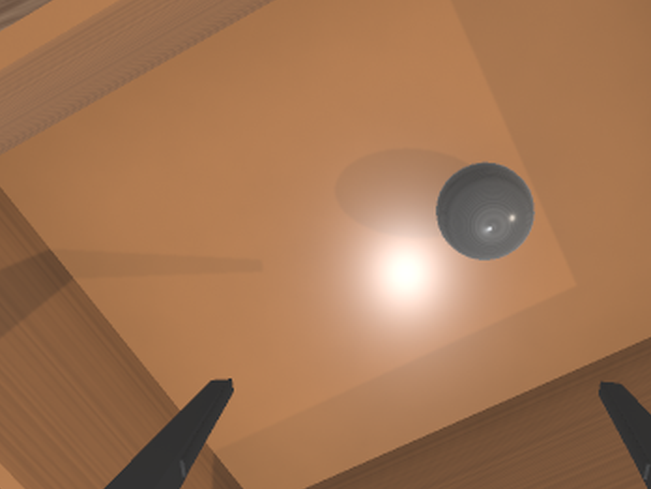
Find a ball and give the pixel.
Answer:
[485,210]

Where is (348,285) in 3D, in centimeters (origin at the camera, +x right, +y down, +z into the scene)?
(1.4, 1.9, 22.5)

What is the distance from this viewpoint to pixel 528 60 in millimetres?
175

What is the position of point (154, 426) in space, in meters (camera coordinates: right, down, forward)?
(-0.075, 0.084, 0.247)

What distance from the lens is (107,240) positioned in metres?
0.236

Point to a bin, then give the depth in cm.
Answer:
(311, 169), 20.8 cm

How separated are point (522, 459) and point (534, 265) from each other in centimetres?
8.6

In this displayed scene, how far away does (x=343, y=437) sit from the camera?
10.08 inches

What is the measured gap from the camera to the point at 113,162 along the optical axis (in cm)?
22.2

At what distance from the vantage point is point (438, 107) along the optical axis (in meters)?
0.189

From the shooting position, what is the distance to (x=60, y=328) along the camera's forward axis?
0.750 feet

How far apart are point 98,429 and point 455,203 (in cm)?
17.4

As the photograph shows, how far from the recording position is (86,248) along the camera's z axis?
0.239m

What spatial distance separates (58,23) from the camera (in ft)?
0.430
